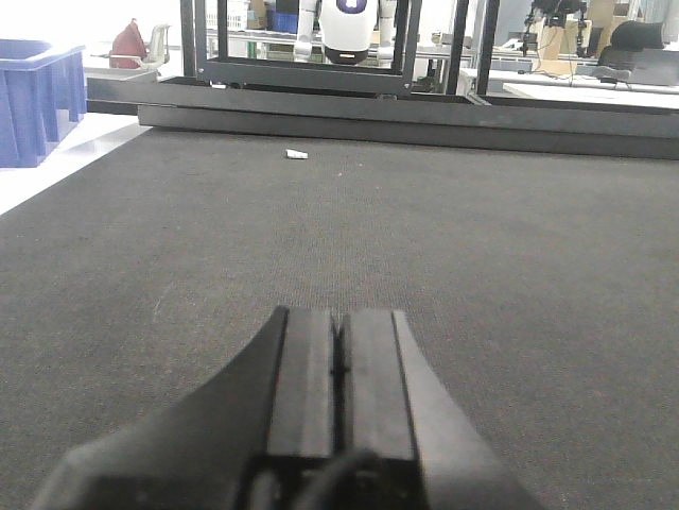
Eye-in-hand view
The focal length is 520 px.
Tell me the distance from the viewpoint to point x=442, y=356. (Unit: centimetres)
36.5 centimetres.
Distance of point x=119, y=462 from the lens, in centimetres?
6.1 centimetres.
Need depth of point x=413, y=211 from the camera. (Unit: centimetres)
64.1 centimetres.
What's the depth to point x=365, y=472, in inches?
2.8 inches.
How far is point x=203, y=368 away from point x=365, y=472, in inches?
11.1 inches.
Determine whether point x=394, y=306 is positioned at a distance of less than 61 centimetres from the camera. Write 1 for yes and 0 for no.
1
